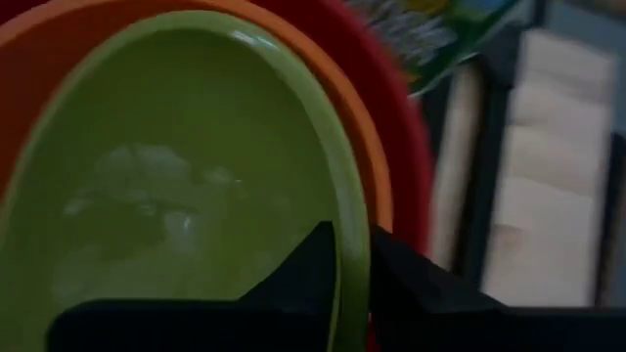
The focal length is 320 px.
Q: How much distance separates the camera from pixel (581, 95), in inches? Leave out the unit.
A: 12.2
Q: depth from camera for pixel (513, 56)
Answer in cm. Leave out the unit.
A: 28.2
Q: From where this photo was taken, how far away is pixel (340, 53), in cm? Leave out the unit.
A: 16.3
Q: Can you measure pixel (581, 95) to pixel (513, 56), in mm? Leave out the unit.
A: 95
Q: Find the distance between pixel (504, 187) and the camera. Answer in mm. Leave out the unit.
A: 283
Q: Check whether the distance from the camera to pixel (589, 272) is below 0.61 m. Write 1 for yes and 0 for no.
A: 1
